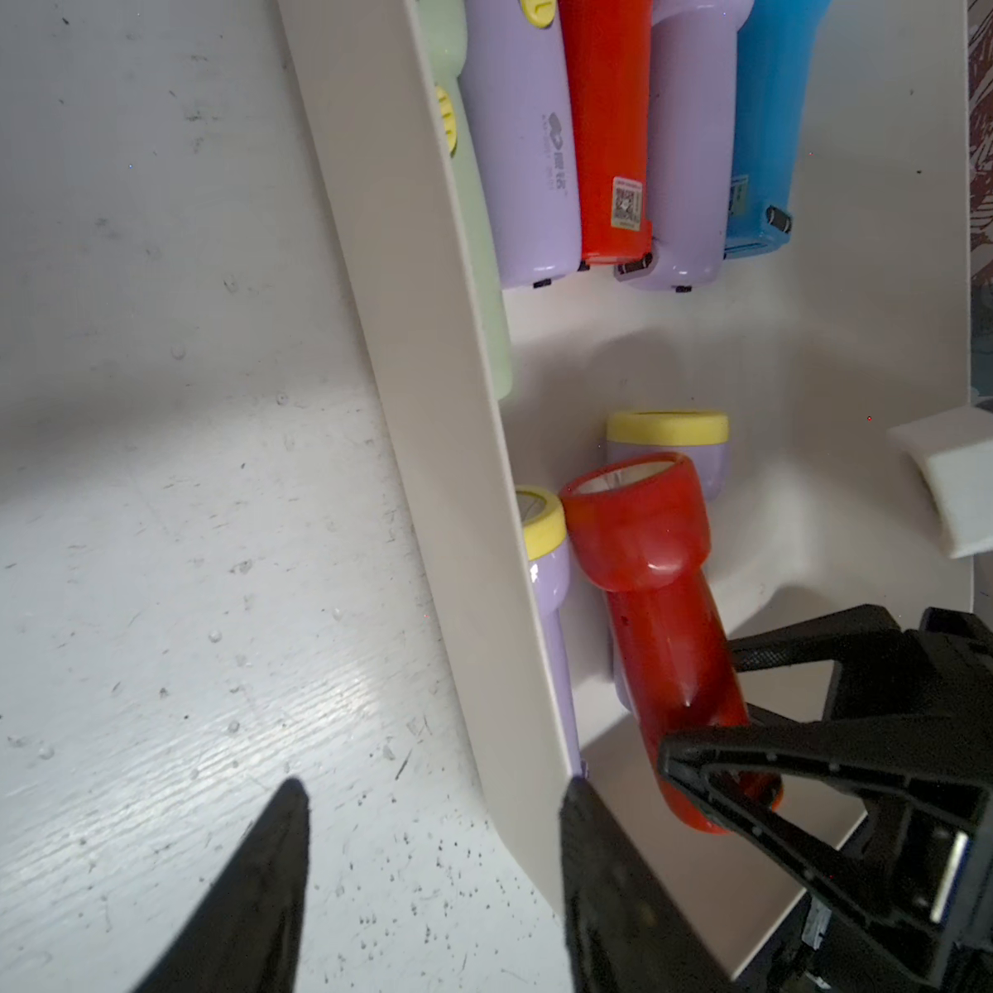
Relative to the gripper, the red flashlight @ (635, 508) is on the right.
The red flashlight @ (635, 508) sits 18.5 centimeters from the camera.
